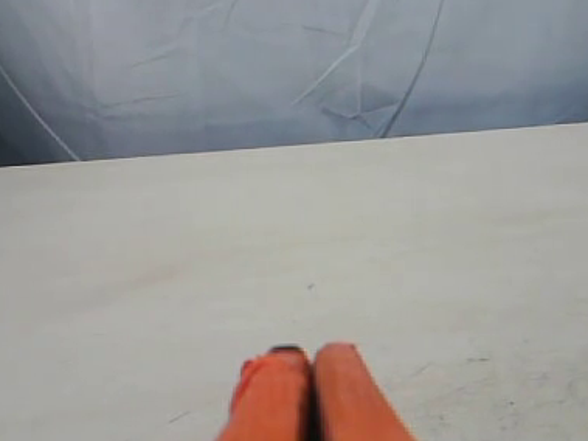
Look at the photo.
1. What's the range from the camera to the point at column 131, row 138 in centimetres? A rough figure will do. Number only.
73
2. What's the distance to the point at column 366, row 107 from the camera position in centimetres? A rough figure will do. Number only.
75
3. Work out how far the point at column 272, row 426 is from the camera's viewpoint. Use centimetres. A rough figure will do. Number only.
9
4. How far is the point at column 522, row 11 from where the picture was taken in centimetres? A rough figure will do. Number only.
72
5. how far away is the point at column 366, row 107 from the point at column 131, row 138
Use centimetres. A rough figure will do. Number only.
23
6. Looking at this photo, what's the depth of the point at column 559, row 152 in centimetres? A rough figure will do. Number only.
67
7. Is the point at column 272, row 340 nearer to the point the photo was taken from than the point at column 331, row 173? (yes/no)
Yes
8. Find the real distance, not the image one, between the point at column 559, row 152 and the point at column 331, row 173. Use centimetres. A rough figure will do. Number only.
20
